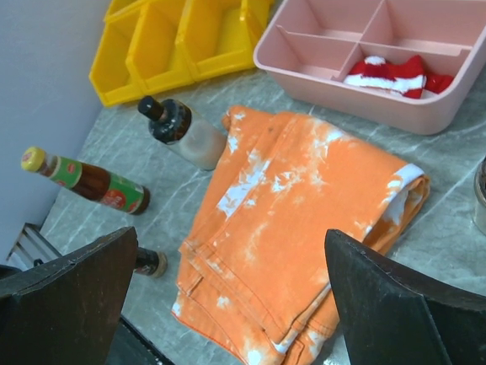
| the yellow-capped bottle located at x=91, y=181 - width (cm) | 4.6 |
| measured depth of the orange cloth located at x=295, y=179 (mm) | 389 |
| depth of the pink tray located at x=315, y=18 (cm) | 45.6 |
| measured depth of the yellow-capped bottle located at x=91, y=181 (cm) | 47.4 |
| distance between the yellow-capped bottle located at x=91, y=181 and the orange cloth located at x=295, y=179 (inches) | 11.4 |
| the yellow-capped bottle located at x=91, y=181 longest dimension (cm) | 19.2 |
